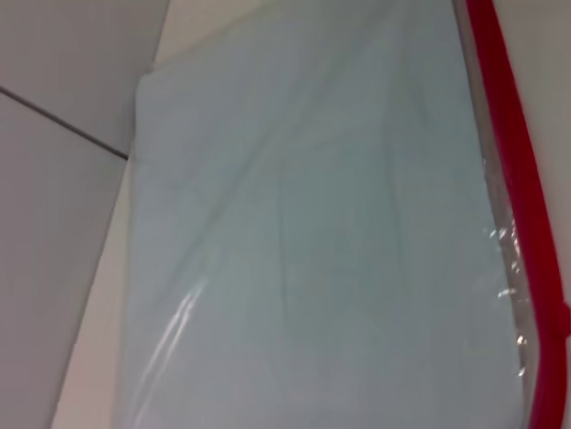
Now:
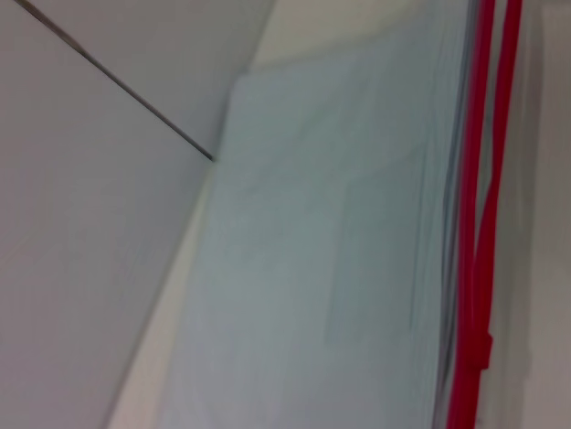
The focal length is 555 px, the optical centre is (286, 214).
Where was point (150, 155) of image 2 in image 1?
[55, 165]
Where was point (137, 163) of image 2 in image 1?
[42, 176]
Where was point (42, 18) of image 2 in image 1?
out of view
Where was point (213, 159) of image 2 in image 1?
[128, 158]
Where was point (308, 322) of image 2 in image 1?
[237, 320]
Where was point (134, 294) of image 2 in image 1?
[61, 314]
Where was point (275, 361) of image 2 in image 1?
[209, 365]
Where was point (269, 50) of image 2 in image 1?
[172, 38]
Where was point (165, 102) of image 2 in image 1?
[64, 107]
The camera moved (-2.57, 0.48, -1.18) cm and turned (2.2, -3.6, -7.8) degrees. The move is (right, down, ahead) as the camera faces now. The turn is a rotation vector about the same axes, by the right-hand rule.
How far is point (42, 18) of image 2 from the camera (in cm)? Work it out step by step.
In image 1: out of view, so can't triangulate
Depth by eye ≈ 29.8 cm
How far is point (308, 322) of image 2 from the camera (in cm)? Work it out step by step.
In image 1: (237, 320)
Lens distortion: small
Without the rotation = (237, 320) rotated by (-2.2, 3.6, 7.8) degrees = (256, 336)
Shift in x = 256 − 308 = -52 px
Pixels from centre = 256 − 286 = -30 px
Depth = (focal length × move right − pixels from centre × move ahead) ÷ shift = (555 × (-2.57) − (-30) × (-1.18)) ÷ (-52) = (-1426.35 − 35.4) ÷ (-52) = -1461.75 ÷ (-52) = 28.1 cm
